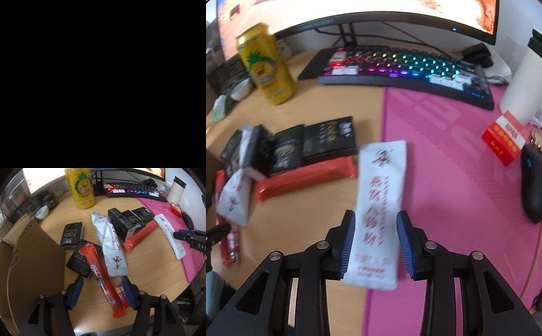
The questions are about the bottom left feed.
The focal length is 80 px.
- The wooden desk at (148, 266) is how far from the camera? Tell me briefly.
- 13.5 centimeters, roughly.
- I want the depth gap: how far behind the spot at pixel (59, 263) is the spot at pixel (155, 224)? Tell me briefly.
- Around 3.1 centimeters deeper.
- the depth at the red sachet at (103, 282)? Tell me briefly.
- Roughly 11.2 centimeters.
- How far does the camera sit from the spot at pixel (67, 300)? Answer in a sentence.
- The spot at pixel (67, 300) sits about 6.5 centimeters away.
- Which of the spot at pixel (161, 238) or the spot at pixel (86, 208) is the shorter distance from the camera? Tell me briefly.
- the spot at pixel (161, 238)
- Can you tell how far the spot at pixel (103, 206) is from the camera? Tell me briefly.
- 20.5 centimeters, roughly.
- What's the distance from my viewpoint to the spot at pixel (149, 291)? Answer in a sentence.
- I'd say 11.8 centimeters.
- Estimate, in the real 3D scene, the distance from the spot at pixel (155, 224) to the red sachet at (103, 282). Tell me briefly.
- Straight line: 18.4 centimeters.
